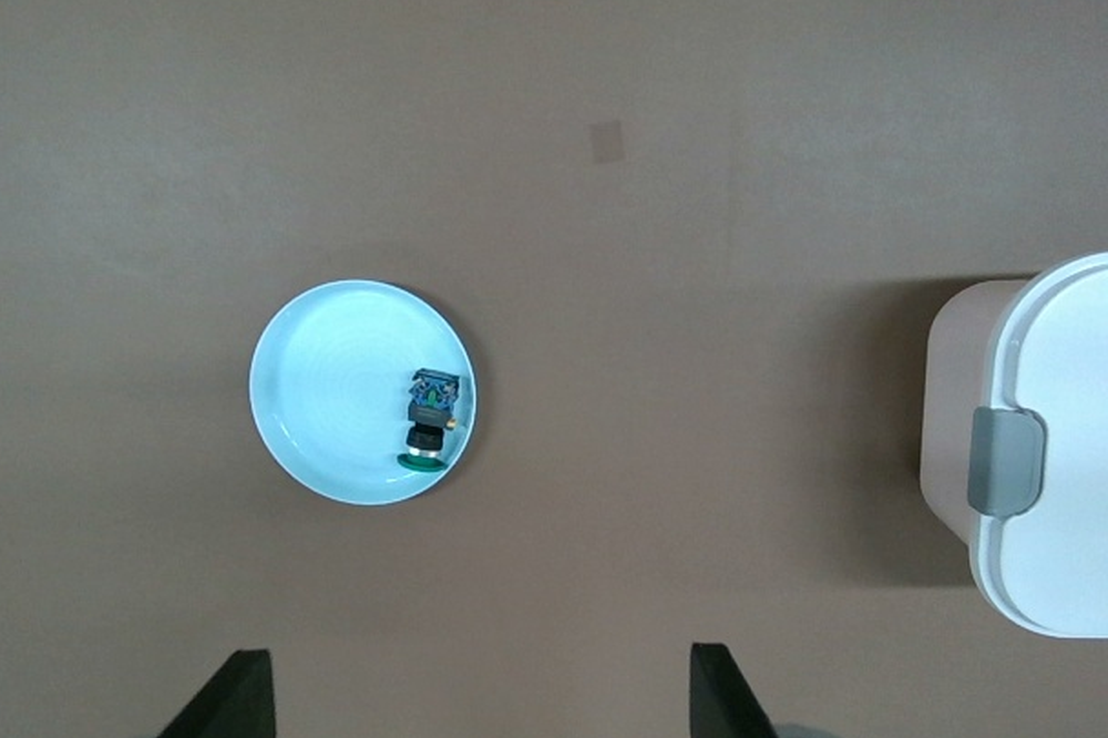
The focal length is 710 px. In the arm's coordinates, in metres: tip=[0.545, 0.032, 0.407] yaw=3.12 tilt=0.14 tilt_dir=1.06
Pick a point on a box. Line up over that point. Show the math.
Box: at (1052, 474)
Going straight down, the gripper lands at: (552, 359)
Error right in the image: about 0.299 m
Error up in the image: about -0.045 m
Image right, in the arm's axes = (cos(yaw), sin(yaw)) = (cos(3.12), sin(3.12)) = (-1.000, 0.022)
Image up, in the arm's axes = (-sin(yaw), cos(yaw)) = (-0.022, -1.000)
Move = error right * image right + error up * image up = 0.299 * (-1.000, 0.022) + (-0.045) * (-0.022, -1.000) = (-0.298, 0.052) m
Target = tip + move = (0.545, 0.032) + (-0.298, 0.052) = (0.247, 0.084) m
Distance to move = sqrt((-0.298)^2 + 0.052^2) = 0.303 m
Already lined up (within 0.02 m)? 0.303 >= 0.02, so no
